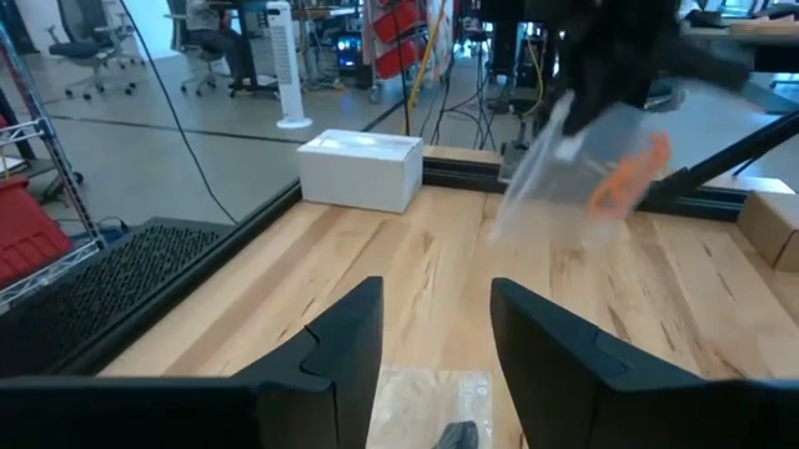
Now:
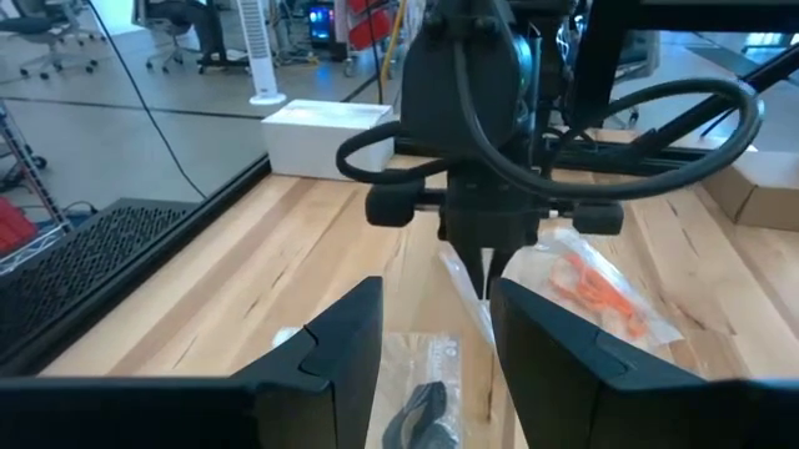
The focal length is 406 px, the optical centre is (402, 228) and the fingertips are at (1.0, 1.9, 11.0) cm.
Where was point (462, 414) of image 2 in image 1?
out of view
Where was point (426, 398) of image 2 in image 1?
[458, 437]
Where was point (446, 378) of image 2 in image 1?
[477, 418]
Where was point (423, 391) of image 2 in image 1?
[455, 430]
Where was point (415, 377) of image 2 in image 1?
[446, 415]
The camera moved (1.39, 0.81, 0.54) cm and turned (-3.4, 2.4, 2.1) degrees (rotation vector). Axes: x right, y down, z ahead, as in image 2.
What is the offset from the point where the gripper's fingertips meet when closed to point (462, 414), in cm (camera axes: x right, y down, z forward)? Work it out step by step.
Same point in image 1: out of view, so can't triangulate
Depth by eye ~ 28.0 cm
Right of the camera ~ 4.2 cm
Down from the camera ~ 13.0 cm
Offset = (right, down, depth) - fingertips = (4.2, 13.0, 28.0) - (1.0, 1.9, 11.0) = (3.2, 11.1, 17.0) cm
If I closed now, would that point be between the fingertips? no
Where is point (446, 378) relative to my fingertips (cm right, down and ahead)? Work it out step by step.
Same point in image 1: (477, 418)
Lens distortion: small
With the camera's turn undone = (477, 418) rotated by (3.4, -2.4, -2.1) degrees = (464, 386)
Parallax in x = 464 - 446 = 18 px
Pixels from centre = 464 - 402 = 62 px
Depth = (focal length * move right - pixels from centre * move ahead) / parallax = (406 * 1.39 - 62 * 0.54) / 18 = (564.34 - 33.48) / 18 = 530.86 / 18 = 29.5 cm
Right of the camera = (x - centre x) * depth / focal length = (446 - 402) * 29.5 / 406 = 3.2 cm
Down from the camera = (y - centre y) * depth / focal length = (378 - 228) * 29.5 / 406 = 10.9 cm
Offset = (right, down, depth) - fingertips = (3.2, 10.9, 29.5) - (1.0, 1.9, 11.0) = (2.2, 9.0, 18.5) cm
If I closed now, would that point be between the fingertips? no
